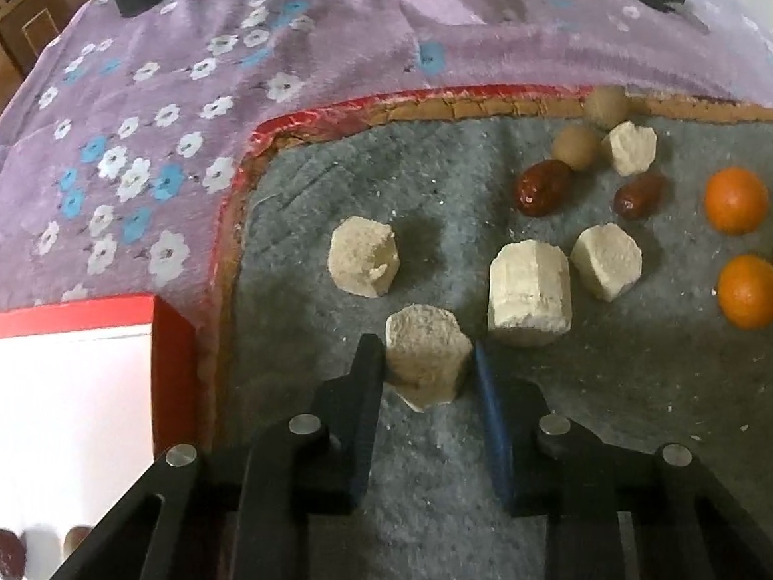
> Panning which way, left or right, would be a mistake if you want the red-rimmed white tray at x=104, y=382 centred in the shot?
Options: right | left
right
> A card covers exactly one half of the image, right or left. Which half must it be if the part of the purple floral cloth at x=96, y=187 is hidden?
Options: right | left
left
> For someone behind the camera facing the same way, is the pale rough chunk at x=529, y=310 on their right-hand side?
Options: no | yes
yes
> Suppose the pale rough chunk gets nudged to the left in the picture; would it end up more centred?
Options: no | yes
yes
